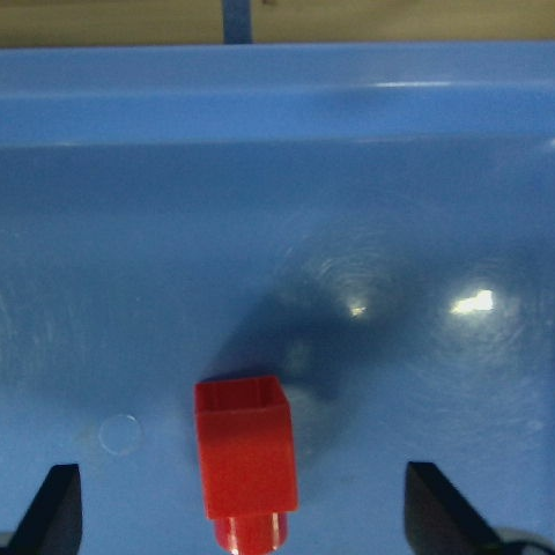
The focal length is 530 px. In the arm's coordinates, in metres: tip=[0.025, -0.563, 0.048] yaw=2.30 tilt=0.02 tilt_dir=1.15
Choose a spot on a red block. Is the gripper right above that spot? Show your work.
Red block: at (243, 415)
Spot straight below the gripper: (242, 454)
Offset right in the image ~ 0.000 m
Offset up in the image ~ 0.012 m
Image right, in the arm's axes = (cos(yaw), sin(yaw)) = (cos(2.30), sin(2.30)) = (-0.666, 0.746)
Image up, in the arm's axes = (-sin(yaw), cos(yaw)) = (-0.746, -0.666)
Move = offset right * image right + offset up * image up = 0.000 * (-0.666, 0.746) + 0.012 * (-0.746, -0.666) = (-0.009, -0.008) m
Goal = tip + move = (0.025, -0.563) + (-0.009, -0.008) = (0.016, -0.571) m
Length of the move = sqrt((-0.009)**2 + (-0.008)**2) = 0.012 m
Lined up (within 0.02 m)? 0.012 < 0.02, so yes
